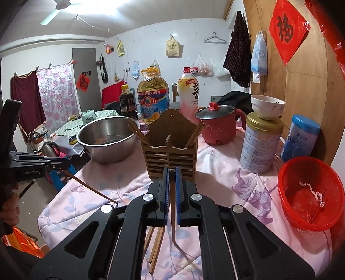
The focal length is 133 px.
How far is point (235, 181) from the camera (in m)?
0.352
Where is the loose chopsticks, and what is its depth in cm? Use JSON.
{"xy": [156, 247], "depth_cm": 20.1}
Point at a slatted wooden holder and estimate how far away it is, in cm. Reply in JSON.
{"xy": [171, 148], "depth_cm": 33.1}
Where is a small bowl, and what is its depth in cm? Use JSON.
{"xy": [267, 106], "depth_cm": 28.3}
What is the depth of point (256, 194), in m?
0.292
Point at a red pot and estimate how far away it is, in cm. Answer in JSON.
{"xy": [220, 127], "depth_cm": 47.0}
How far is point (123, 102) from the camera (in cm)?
58.6
